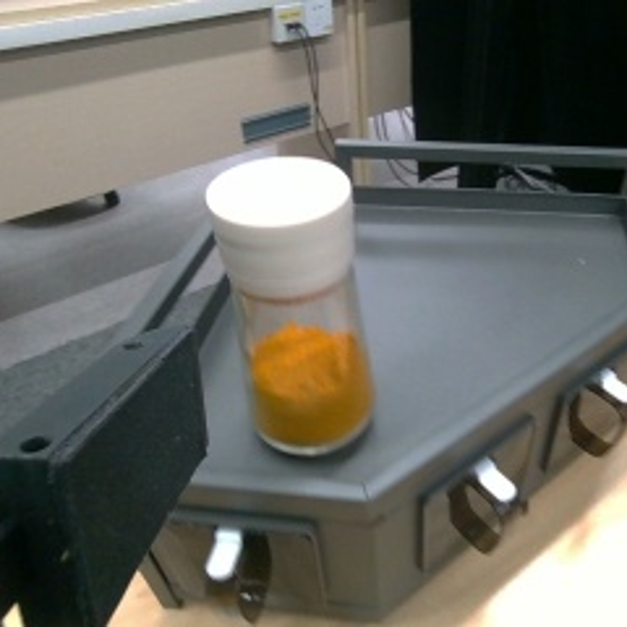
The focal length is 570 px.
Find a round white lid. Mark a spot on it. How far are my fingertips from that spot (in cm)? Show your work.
Where the fingertips would meet: pixel (437, 352), depth ≈ 11.4 cm
Round white lid: pixel (275, 199), depth ≈ 21.8 cm
Ahead = object depth - fingertip depth = 21.8 - 11.4 = 10.4 cm
Right of the fingertips ≈ -5.3 cm
Down from the fingertips ≈ -5.2 cm
Distance = sqrt(ahead^2 + right^2 + down^2) = sqrt(10.4^2 + (-5.3)^2 + (-5.2)^2) = 12.8 cm
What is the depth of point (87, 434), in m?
0.063
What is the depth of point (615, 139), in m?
1.223
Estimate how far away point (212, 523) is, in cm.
25.4
